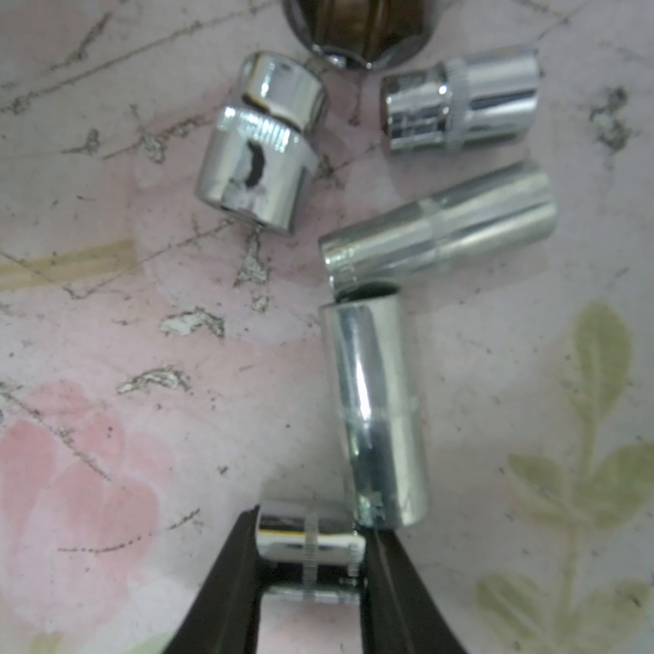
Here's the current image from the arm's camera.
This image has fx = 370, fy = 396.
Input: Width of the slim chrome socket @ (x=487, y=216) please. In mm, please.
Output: roughly 15 millimetres
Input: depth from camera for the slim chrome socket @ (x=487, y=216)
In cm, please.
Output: Depth: 8 centimetres.
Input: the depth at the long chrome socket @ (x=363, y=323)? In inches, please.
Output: It's about 3 inches away.
